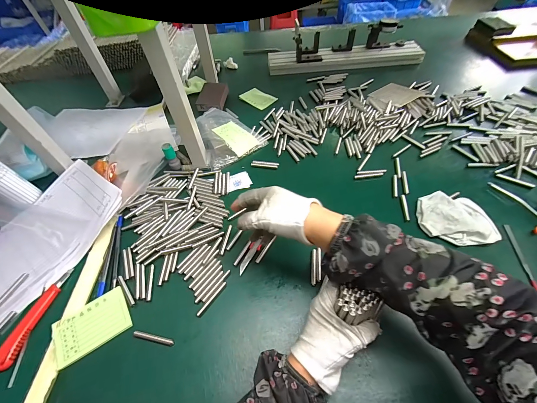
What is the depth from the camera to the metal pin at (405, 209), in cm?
43.4
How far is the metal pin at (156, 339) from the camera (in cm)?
32.9
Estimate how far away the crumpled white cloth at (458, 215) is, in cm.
40.0
